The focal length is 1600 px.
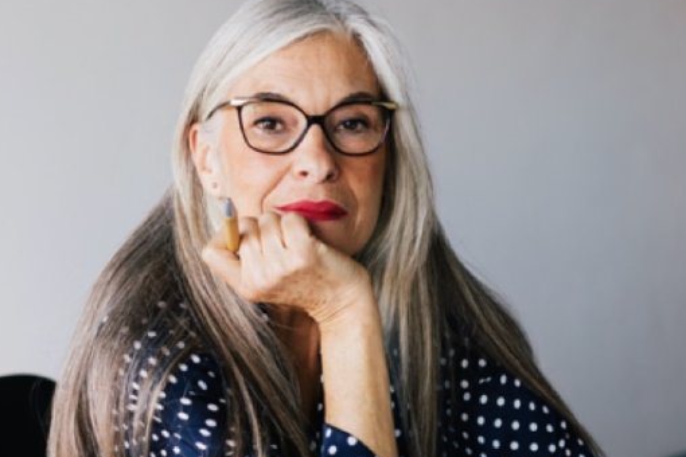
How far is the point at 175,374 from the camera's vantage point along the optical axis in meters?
1.65

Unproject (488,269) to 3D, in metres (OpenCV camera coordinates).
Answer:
(0.36, 0.10, 3.92)

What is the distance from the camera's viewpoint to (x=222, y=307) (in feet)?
5.66

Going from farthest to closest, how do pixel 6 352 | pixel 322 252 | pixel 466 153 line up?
pixel 466 153 → pixel 6 352 → pixel 322 252

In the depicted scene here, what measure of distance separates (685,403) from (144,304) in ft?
10.3

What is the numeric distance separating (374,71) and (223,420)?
43cm

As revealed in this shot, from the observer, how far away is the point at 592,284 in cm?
423

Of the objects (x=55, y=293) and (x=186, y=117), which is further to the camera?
(x=55, y=293)

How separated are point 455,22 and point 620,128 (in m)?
0.73

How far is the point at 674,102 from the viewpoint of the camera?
445cm

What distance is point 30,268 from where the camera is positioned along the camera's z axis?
9.90 ft

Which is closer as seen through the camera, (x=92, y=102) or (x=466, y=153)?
(x=92, y=102)

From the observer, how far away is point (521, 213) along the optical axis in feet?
13.1

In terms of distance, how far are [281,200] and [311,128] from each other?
84 mm

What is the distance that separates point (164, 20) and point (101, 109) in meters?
0.23

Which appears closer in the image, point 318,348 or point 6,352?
point 318,348

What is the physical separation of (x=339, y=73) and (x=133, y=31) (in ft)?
4.85

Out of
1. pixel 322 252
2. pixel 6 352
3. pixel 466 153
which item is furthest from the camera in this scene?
pixel 466 153

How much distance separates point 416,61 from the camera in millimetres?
3697

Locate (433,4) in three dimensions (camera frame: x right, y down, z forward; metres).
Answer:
(0.21, -0.52, 3.73)

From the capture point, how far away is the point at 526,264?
4027 millimetres

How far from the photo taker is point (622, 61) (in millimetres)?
4253

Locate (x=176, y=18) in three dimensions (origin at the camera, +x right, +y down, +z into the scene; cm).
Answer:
(-33, -42, 322)
